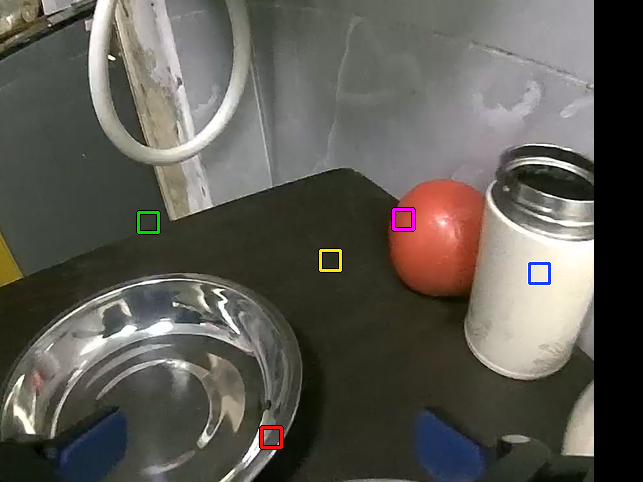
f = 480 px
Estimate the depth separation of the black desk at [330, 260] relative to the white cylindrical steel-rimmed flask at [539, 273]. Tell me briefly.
14.1 centimetres, approximately.

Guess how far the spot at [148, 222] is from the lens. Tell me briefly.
Around 105.6 centimetres.

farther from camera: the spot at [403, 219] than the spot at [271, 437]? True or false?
True.

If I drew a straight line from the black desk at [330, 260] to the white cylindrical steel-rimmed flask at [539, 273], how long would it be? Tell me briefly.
Best guess: 16.3 centimetres.

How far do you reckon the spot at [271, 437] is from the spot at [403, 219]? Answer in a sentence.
They're about 14.1 centimetres apart.

